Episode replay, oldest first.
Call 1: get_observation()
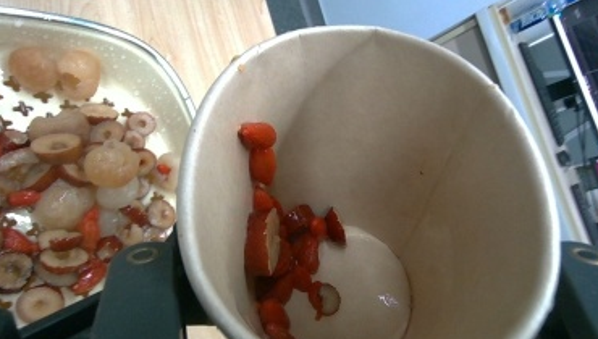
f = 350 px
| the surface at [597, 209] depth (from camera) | 136 centimetres |
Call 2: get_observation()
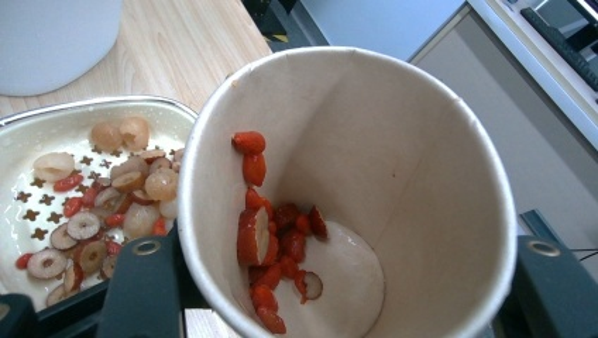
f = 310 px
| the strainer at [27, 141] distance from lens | 18 centimetres |
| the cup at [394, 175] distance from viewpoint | 12 centimetres |
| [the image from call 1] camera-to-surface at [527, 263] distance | 7 centimetres |
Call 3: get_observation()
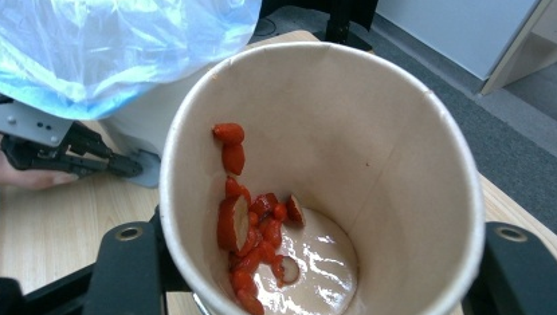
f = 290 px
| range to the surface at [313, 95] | 11 centimetres |
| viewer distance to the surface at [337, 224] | 16 centimetres |
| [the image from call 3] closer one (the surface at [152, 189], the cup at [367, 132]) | the cup at [367, 132] |
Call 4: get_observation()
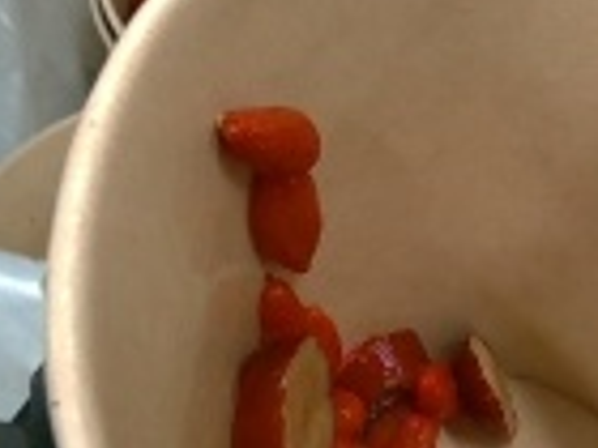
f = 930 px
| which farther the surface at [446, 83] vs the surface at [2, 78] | the surface at [2, 78] |
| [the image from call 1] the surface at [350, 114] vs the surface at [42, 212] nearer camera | the surface at [350, 114] |
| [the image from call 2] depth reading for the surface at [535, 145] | 112 centimetres |
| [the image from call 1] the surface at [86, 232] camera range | 16 centimetres |
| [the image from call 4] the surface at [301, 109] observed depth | 10 centimetres |
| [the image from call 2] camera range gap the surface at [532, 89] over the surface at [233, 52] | 59 centimetres |
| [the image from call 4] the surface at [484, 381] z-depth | 15 centimetres |
